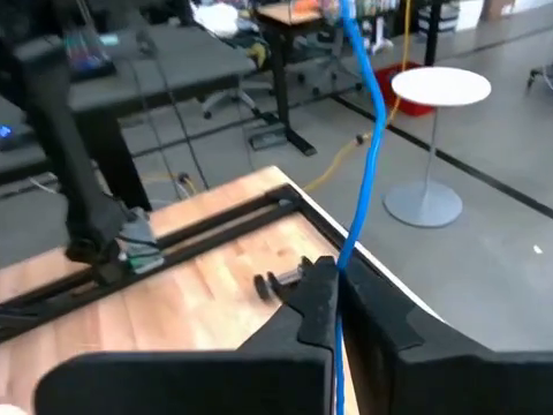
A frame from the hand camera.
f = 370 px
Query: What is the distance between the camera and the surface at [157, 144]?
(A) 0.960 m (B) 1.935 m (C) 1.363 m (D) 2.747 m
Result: D
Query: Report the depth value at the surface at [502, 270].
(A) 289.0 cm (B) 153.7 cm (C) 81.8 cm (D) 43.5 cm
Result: B
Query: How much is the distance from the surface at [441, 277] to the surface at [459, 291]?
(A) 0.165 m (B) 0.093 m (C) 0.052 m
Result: B
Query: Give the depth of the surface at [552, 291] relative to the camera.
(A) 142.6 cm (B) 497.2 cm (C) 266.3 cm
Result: A
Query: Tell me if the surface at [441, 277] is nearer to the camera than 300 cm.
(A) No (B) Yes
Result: B
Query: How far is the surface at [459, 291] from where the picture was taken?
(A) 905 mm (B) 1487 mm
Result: B
